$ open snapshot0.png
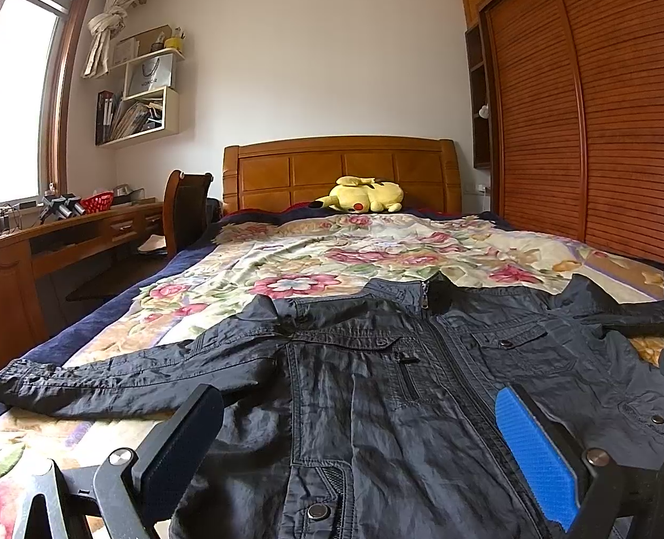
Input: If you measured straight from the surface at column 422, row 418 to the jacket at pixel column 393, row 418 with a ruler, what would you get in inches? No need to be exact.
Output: I'd say 1 in.
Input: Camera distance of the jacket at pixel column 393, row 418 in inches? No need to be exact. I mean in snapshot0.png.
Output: 10 in or so.
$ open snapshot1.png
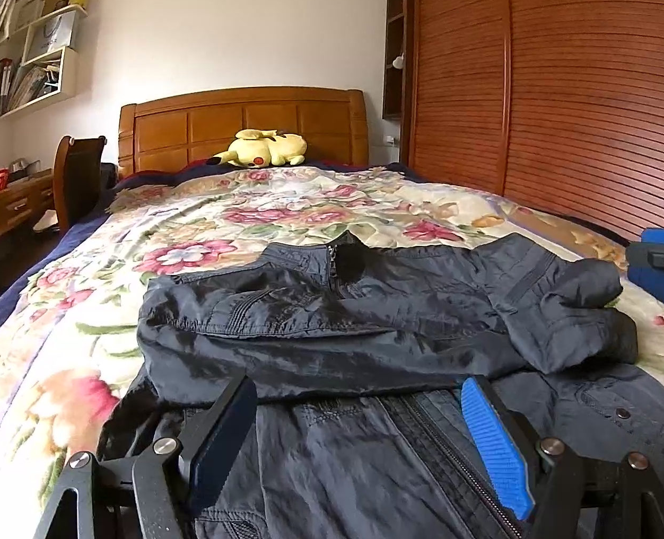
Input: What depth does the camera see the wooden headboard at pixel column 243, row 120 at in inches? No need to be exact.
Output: Looks like 62 in.
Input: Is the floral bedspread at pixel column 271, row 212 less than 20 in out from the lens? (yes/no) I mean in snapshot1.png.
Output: No
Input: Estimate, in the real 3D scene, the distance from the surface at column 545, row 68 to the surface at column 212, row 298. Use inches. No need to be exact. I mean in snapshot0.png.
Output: My estimate is 59 in.
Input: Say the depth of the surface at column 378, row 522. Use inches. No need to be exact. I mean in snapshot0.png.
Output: 6 in.
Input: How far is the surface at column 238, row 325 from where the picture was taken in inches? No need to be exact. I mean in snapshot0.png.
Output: I'd estimate 16 in.
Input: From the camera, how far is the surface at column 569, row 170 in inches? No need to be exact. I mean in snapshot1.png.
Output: Around 30 in.
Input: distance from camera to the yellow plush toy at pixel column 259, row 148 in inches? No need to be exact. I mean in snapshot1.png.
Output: It's roughly 57 in from the lens.
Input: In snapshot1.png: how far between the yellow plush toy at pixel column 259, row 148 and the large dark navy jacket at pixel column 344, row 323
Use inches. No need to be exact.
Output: Estimated: 53 in.
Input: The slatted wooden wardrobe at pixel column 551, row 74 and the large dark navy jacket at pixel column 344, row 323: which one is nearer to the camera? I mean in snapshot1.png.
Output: Going with the large dark navy jacket.
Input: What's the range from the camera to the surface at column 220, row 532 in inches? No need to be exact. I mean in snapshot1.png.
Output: About 5 in from the camera.
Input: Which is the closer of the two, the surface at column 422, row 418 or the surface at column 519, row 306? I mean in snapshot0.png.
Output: The surface at column 422, row 418 is closer.
